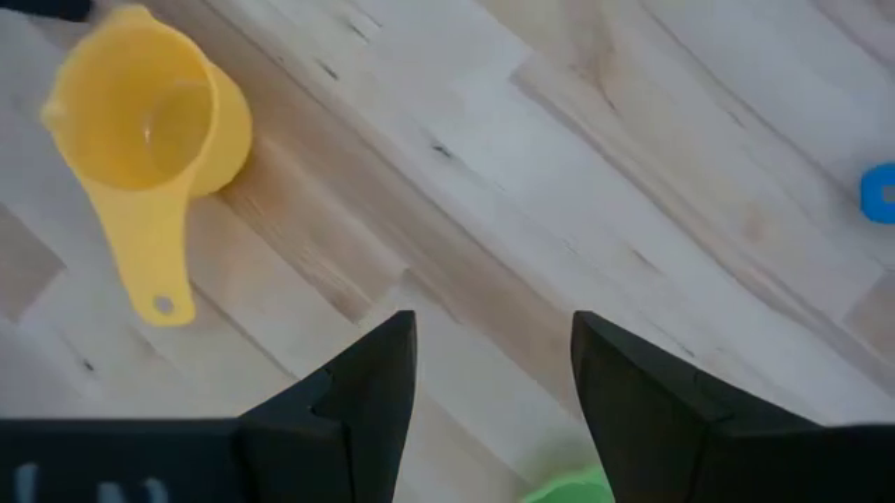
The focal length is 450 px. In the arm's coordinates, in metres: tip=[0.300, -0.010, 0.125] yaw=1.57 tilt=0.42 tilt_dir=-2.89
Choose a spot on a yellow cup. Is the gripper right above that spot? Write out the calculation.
Yellow cup: pixel (147, 119)
Going straight down, the gripper lands at: (499, 302)
Error right in the picture ≈ -0.196 m
Error up in the picture ≈ 0.101 m
Picture right, in the arm's axes = (cos(yaw), sin(yaw)) = (cos(1.57), sin(1.57)) = (0.001, 1.000)
Picture up, in the arm's axes = (-sin(yaw), cos(yaw)) = (-1.000, 0.001)
Move = error right · picture right + error up · picture up = -0.196 · (0.001, 1.000) + 0.101 · (-1.000, 0.001) = (-0.101, -0.196) m
New position = tip + move = (0.300, -0.010) + (-0.101, -0.196) = (0.199, -0.206) m
Distance to move = √((-0.101)² + (-0.196)²) = 0.220 m
Lined up (within 0.02 m)? 0.220 ≥ 0.02, so no
